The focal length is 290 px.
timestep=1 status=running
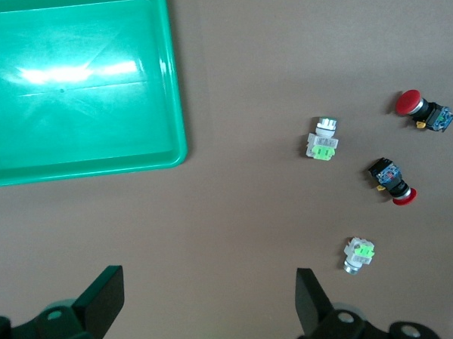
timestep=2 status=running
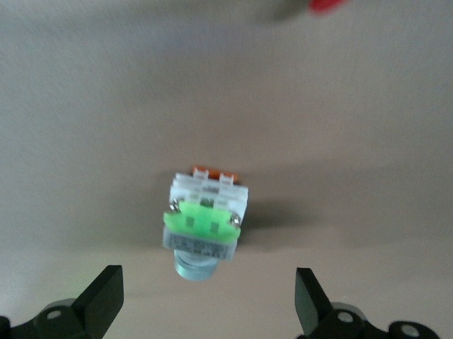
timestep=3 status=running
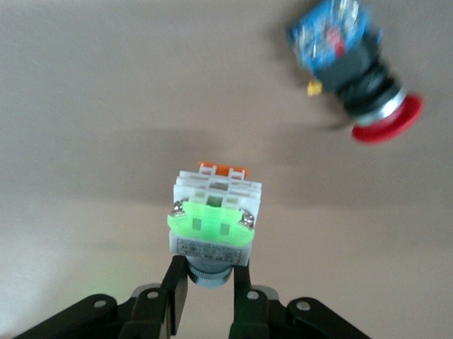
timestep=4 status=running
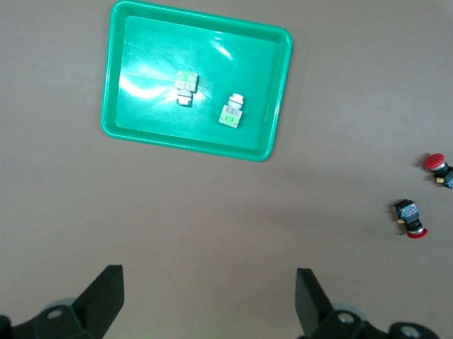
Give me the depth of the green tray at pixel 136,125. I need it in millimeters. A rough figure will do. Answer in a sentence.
The green tray at pixel 136,125 lies at roughly 591 millimeters from the camera.
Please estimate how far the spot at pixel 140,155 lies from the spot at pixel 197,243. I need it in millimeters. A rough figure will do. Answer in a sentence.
A straight line from the spot at pixel 140,155 to the spot at pixel 197,243 would be 224 millimeters long.
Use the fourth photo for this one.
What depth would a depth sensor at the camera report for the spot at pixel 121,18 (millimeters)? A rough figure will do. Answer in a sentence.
Measured from the camera, the spot at pixel 121,18 is 545 millimeters away.
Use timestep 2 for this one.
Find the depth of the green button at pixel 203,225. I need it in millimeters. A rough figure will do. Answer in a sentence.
The green button at pixel 203,225 appears at a camera distance of 136 millimeters.
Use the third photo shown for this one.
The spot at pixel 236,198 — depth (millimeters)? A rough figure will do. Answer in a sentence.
Relative to the camera, the spot at pixel 236,198 sits at a depth of 122 millimeters.
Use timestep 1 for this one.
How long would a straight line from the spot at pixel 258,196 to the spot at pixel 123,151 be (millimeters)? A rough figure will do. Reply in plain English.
Straight-line distance, the spot at pixel 258,196 to the spot at pixel 123,151: 228 millimeters.
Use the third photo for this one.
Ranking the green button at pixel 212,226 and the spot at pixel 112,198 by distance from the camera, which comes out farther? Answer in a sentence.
Of the green button at pixel 212,226 and the spot at pixel 112,198, the more distant from the viewpoint is the spot at pixel 112,198.
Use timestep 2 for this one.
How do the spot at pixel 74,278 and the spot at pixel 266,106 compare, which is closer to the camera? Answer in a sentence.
Comparing the spot at pixel 74,278 with the spot at pixel 266,106, the nearer to the camera is the spot at pixel 266,106.
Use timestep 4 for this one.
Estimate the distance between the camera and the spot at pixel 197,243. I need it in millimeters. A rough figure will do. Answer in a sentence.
From the lens, the spot at pixel 197,243 is about 634 millimeters away.
